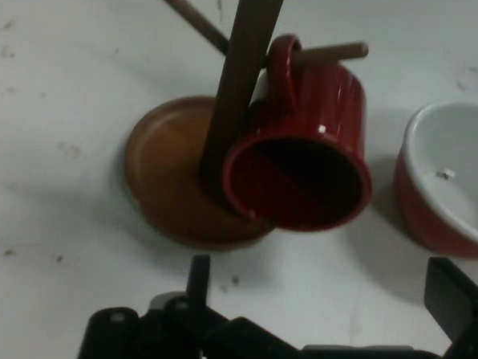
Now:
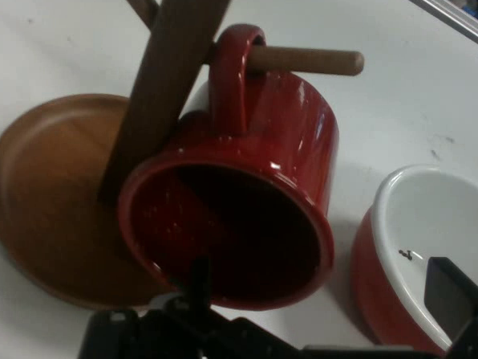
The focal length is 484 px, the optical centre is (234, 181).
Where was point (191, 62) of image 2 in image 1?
[254, 72]
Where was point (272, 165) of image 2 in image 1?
[318, 129]
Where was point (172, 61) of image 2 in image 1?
[241, 73]
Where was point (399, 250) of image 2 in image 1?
[436, 173]
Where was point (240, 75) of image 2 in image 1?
[287, 73]
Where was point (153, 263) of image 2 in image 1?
[250, 211]
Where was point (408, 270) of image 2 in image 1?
[444, 188]
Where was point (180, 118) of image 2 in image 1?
[249, 106]
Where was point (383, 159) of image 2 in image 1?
[414, 101]
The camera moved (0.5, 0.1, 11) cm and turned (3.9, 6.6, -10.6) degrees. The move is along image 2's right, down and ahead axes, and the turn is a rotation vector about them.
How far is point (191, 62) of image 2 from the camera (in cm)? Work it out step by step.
Same point in image 1: (254, 72)
Lens distortion: small
With the camera's turn undone = (254, 72) rotated by (-3.9, -6.6, 10.6) degrees = (215, 106)
Shift in y = 106 - 62 = 44 px
Pixels from centre = 106 - 181 = -75 px
Depth = (focal length · move down - pixels from centre · move ahead) / shift = (484 · 0.1 - (-75) · 11) / 44 = (48.4 - (-825)) / 44 = 873.4 / 44 = 19.8 cm
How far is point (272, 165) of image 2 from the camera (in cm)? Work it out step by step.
Same point in image 1: (318, 129)
Lens distortion: small
With the camera's turn undone = (318, 129) rotated by (-3.9, -6.6, 10.6) degrees = (266, 173)
Shift in y = 173 - 165 = 8 px, too small to triangulate
Depth ≈ 19.5 cm
